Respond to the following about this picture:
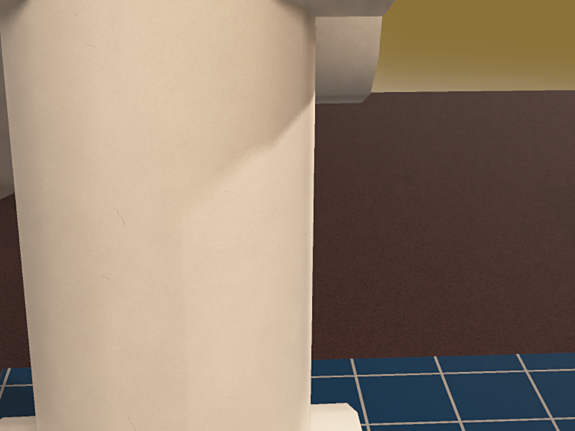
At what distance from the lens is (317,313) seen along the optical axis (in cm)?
272.8

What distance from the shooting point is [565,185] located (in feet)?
11.85

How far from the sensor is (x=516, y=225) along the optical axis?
328.4cm

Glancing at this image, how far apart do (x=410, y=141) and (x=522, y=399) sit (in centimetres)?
349.7

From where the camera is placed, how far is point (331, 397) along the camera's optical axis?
59.1 cm

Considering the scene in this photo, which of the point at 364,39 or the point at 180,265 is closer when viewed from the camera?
the point at 180,265

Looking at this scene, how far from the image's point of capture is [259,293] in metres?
0.26

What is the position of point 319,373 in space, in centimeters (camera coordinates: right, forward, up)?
(1.9, 61.5, -9.2)

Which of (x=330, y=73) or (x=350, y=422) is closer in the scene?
(x=350, y=422)

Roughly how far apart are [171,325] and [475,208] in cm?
322.2

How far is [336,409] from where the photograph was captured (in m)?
0.33

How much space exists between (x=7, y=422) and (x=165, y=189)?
0.406ft

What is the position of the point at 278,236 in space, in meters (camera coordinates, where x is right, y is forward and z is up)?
(-0.002, 0.259, -0.005)

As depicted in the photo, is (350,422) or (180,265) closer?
(180,265)

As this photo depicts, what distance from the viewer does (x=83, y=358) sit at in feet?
0.85

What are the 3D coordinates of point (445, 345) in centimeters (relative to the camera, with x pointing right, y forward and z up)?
(38.7, 257.6, -31.8)

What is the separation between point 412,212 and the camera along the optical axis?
3.38m

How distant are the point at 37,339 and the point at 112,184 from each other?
0.187ft

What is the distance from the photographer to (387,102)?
14.896 ft

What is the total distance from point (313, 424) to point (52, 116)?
0.13m

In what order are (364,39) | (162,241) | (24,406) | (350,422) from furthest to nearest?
1. (24,406)
2. (364,39)
3. (350,422)
4. (162,241)

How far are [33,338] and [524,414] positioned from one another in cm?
36.8

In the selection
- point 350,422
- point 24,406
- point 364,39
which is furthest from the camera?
point 24,406
